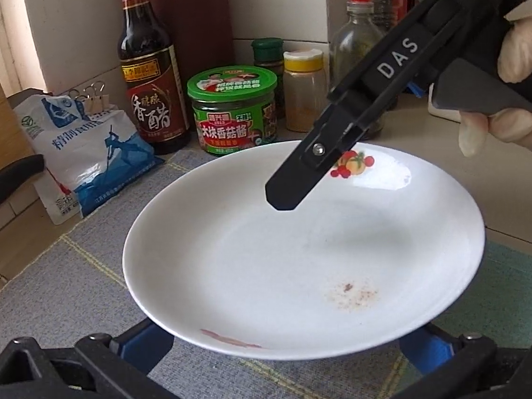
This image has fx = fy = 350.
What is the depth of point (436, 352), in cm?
10.1
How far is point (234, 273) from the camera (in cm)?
17.2
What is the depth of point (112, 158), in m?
0.333
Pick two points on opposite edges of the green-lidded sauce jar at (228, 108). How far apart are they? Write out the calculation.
True size: about 9.1 cm
Opposite edges: (194, 117), (274, 98)
Apparent size = sqrt((274 - 194)^2 + (117 - 98)^2) = 82 px
